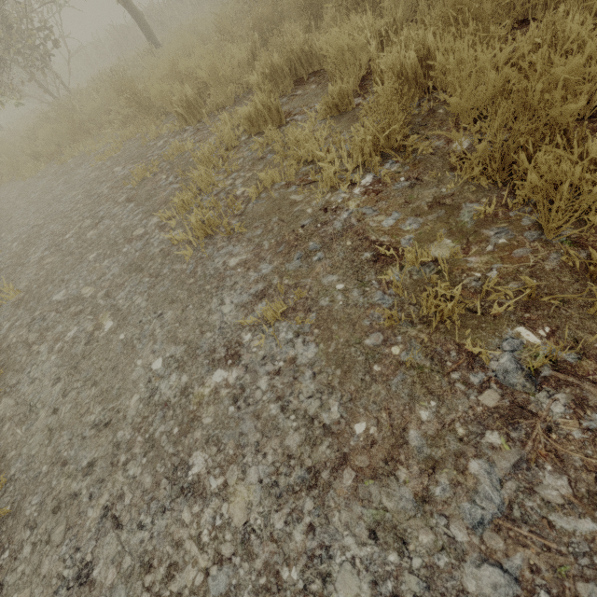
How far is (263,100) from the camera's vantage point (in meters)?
3.14

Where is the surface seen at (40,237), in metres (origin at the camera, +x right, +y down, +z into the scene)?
(-3.55, -0.84, 4.11)

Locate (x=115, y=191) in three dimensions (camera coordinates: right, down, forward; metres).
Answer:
(-2.52, -1.47, 4.10)

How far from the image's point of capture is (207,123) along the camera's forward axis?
14.1ft

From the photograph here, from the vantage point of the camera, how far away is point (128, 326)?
208cm

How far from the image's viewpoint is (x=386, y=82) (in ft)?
6.27

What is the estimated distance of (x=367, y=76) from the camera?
322 centimetres

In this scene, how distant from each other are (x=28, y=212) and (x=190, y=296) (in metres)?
5.39

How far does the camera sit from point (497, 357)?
1104 millimetres

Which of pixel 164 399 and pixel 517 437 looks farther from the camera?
pixel 164 399

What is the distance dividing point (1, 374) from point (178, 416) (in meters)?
1.93

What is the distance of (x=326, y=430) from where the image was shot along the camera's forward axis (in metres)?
1.17

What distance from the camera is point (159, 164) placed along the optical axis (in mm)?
4098

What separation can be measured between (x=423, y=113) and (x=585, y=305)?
1.92 m

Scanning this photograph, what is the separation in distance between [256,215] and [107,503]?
1944 millimetres

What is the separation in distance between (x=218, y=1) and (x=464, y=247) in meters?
15.8

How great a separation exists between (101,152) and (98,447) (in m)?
6.56

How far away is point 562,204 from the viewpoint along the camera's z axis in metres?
1.15

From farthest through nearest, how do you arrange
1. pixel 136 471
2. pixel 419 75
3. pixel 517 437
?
pixel 419 75 → pixel 136 471 → pixel 517 437

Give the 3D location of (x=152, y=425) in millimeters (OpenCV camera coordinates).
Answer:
(-734, 640, 1500)

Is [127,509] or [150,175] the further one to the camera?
[150,175]

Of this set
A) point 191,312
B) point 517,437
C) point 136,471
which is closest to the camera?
point 517,437

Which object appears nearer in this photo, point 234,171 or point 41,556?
point 41,556
